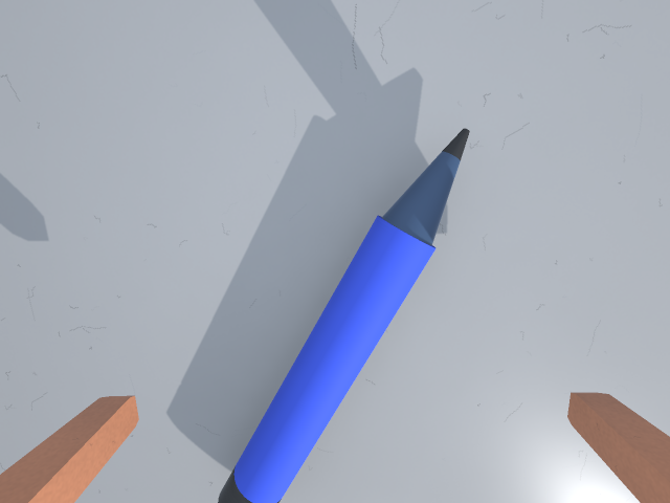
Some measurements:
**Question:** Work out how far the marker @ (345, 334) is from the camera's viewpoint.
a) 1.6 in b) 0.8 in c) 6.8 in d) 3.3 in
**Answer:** d

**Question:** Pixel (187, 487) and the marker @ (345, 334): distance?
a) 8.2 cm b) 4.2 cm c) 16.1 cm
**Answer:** a

